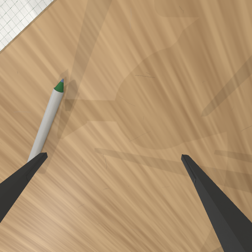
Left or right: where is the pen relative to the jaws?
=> left
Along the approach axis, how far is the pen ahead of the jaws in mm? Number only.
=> 13
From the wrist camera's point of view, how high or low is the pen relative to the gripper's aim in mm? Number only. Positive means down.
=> -24
